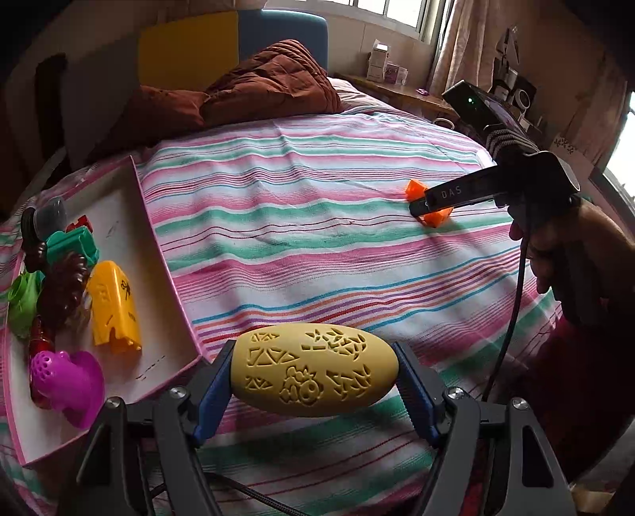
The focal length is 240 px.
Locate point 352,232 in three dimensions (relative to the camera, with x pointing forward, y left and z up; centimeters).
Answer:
(21.4, -3.3, 4.0)

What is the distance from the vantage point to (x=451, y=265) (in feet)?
0.672

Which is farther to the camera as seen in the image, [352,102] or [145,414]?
[352,102]

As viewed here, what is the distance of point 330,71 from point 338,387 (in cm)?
144.5

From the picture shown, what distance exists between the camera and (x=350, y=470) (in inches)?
3.91

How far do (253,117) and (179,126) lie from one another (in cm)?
13.6

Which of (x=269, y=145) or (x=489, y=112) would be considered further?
(x=269, y=145)

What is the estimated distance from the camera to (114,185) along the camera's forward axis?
0.219 meters

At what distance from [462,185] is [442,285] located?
0.279 feet

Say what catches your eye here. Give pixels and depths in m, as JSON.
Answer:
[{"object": "brown quilt", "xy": [257, 87], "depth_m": 0.337}, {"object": "pink-rimmed white tray", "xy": [158, 278], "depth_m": 0.154}]

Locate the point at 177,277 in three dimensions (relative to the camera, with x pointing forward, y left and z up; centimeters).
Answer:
(15.8, 10.0, 0.0)

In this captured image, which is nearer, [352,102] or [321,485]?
[321,485]

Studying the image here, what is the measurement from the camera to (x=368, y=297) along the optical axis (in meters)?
0.167

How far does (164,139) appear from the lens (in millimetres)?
306

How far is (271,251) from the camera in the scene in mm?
186

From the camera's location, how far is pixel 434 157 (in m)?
0.382

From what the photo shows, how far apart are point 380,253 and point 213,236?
0.138 metres

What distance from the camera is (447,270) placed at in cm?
20.0
